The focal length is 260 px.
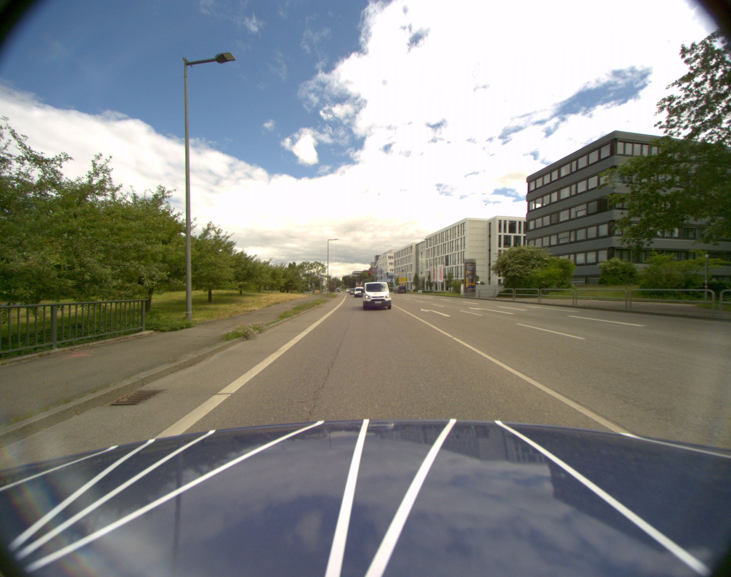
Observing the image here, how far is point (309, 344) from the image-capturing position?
7.84 metres

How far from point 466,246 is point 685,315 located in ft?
182

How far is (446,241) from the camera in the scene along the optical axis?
2849 inches

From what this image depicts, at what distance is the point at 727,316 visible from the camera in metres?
10.5

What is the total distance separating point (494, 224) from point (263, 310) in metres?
60.0

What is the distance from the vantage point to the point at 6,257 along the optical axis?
5.93 meters

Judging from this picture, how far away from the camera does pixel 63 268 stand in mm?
6396

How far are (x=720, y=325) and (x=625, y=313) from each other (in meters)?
3.33

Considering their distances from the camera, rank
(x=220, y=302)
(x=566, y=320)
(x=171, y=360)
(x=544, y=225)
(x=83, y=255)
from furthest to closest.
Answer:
1. (x=544, y=225)
2. (x=220, y=302)
3. (x=566, y=320)
4. (x=83, y=255)
5. (x=171, y=360)

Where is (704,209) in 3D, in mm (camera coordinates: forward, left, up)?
(13289, -17480, 4241)

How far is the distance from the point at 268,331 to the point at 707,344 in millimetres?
12718

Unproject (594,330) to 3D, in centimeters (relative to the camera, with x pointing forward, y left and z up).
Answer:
(878, -777, -132)

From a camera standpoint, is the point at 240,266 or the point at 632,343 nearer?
the point at 632,343

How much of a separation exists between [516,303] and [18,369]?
80.3 ft

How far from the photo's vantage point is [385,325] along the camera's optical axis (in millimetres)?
11125

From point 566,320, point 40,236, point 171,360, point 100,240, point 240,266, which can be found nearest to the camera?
point 171,360

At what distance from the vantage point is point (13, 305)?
605cm

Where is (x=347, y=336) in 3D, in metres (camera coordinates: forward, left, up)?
(8.99, 0.69, -1.59)

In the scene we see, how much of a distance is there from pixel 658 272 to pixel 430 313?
19.6 m

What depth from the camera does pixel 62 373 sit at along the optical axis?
15.9 feet

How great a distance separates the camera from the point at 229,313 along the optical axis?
14.5 m

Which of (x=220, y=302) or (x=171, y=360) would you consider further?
(x=220, y=302)

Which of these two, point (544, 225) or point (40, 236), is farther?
point (544, 225)
